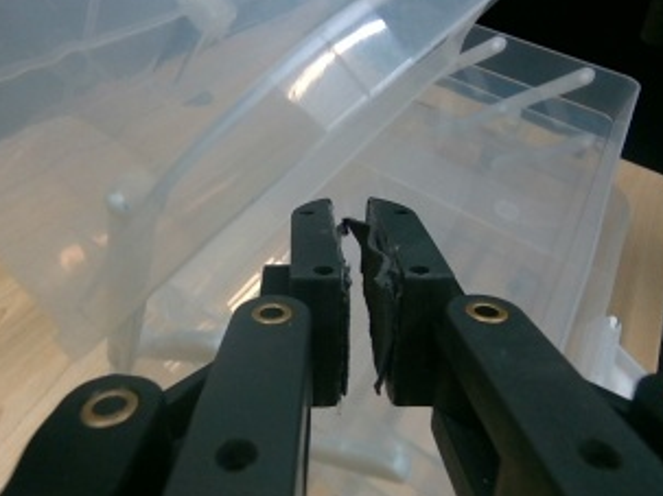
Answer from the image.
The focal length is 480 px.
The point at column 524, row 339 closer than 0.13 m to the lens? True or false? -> True.
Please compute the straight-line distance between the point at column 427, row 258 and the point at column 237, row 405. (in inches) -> The distance is about 1.8 in.
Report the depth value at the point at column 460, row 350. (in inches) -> It's about 2.8 in away.
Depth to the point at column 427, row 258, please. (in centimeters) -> I'd estimate 8.8 cm.
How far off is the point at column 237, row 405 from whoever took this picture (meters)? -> I'd say 0.057 m.
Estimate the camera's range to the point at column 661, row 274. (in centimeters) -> I'd say 43.9 cm.
